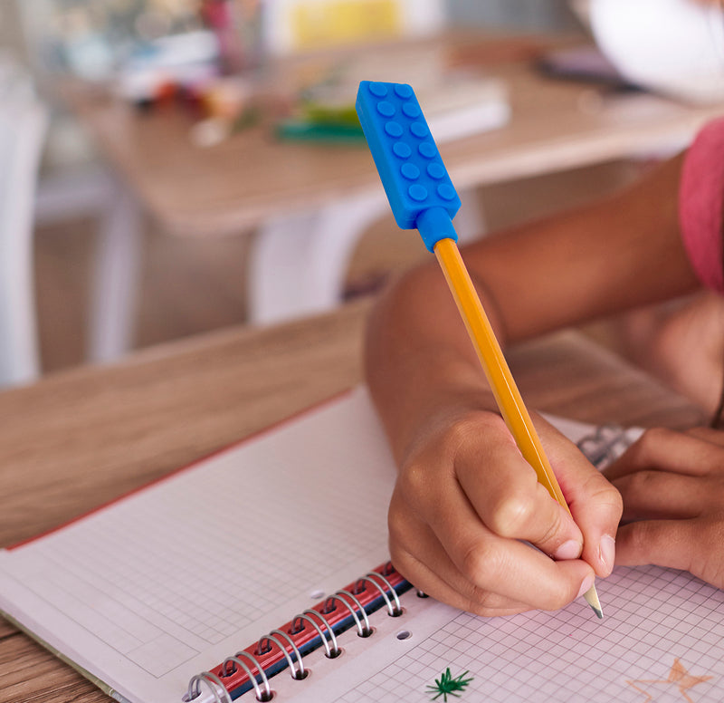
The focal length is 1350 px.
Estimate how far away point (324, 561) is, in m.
0.49
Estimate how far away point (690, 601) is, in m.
0.44
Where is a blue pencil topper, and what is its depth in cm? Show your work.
Pixel: (408, 160)
Edges: (370, 81), (441, 238)
Size in the image = sqrt((441 - 370)**2 + (238 - 81)**2) = 172 px
True size ~ 5.3 cm
Depth = focal length * true size / size in the image = 1350 * 5.3 / 172 = 41.6 cm
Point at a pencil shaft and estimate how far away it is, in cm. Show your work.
Pixel: (500, 375)
Edges: (442, 239), (600, 614)
Size in the image = sqrt((600 - 442)**2 + (614 - 239)**2) = 407 px
True size ~ 12.5 cm
Depth = focal length * true size / size in the image = 1350 * 12.5 / 407 = 41.5 cm
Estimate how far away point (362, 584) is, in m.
0.46
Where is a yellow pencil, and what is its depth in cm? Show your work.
Pixel: (432, 218)
Edges: (366, 81), (602, 617)
Size in the image = sqrt((602 - 366)**2 + (617 - 81)**2) = 586 px
True size ~ 17.9 cm
Depth = focal length * true size / size in the image = 1350 * 17.9 / 586 = 41.2 cm
